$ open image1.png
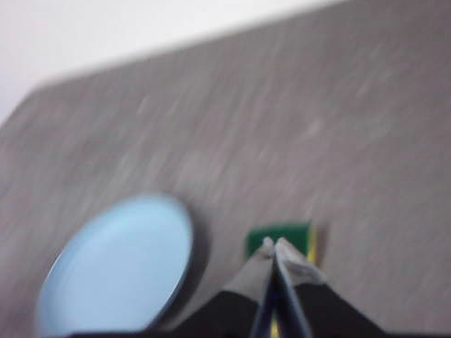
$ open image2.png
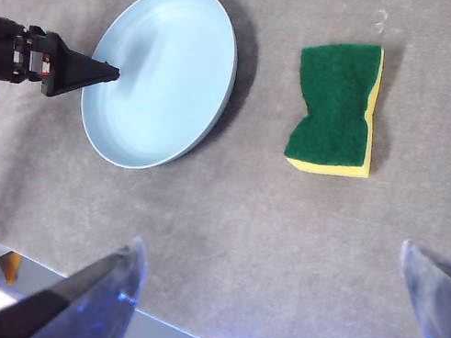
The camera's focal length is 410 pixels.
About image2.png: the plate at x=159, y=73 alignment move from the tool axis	left 12.6 cm, up 0.9 cm
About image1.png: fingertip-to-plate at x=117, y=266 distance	41.8 cm
